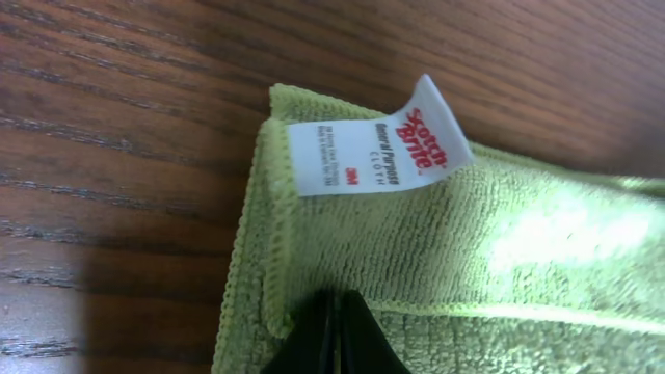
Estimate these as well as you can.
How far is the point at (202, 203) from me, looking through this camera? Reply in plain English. The point at (202, 203) sits 0.086 meters from the camera.
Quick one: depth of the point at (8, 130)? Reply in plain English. Judging by eye, the point at (8, 130) is 0.070 meters from the camera.
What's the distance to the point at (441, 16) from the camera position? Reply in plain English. The point at (441, 16) is at a depth of 0.120 meters.
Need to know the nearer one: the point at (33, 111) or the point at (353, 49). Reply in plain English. Comparing the point at (33, 111) with the point at (353, 49), the nearer to the camera is the point at (33, 111).
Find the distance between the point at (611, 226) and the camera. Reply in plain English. The distance between the lens and the point at (611, 226) is 0.131 meters.
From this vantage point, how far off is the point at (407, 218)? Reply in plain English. The distance between the camera and the point at (407, 218) comes out to 0.096 meters.
